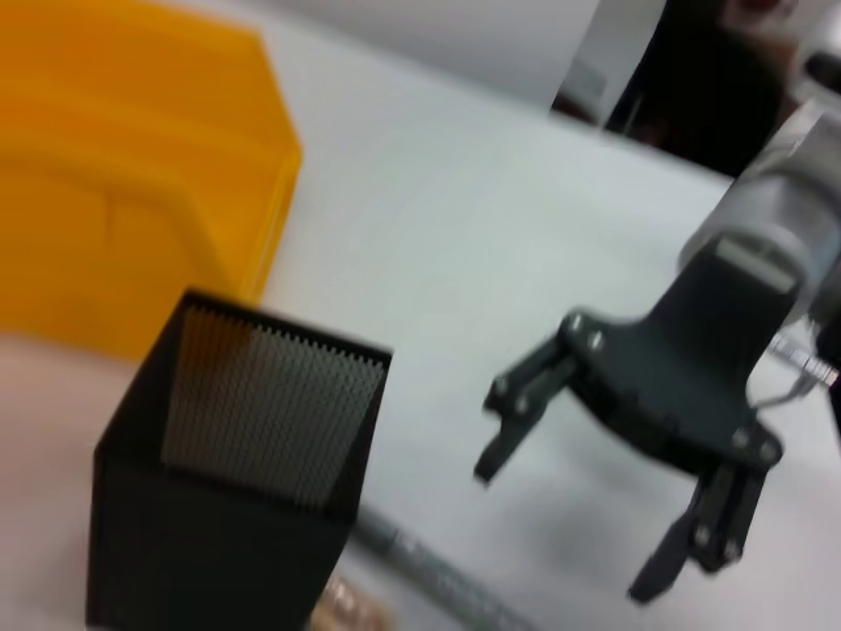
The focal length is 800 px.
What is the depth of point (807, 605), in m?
0.395
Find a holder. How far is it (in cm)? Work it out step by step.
Location: (238, 500)
Edge pixels: (97, 449), (357, 507)
Apparent size = sqrt((357 - 97)**2 + (507 - 449)**2) = 266 px
True size ~ 7.2 cm
Distance from the camera = focal length * true size / apparent size = 800 * 7.2 / 266 = 21.7 cm
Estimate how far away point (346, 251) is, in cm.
48.0
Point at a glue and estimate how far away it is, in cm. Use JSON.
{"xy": [434, 579], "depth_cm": 33.6}
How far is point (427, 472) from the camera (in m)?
0.381
